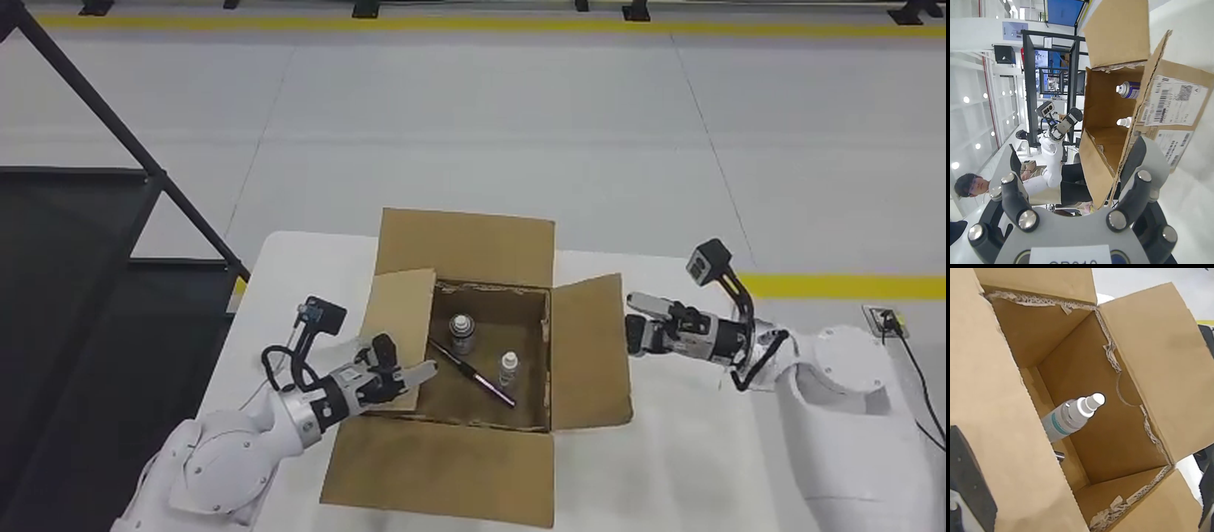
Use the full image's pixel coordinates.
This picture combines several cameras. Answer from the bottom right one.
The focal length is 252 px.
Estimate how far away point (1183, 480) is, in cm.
30.8
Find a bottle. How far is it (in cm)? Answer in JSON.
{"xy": [1071, 414], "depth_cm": 30.2}
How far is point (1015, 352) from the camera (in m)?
0.334
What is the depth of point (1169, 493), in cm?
28.2
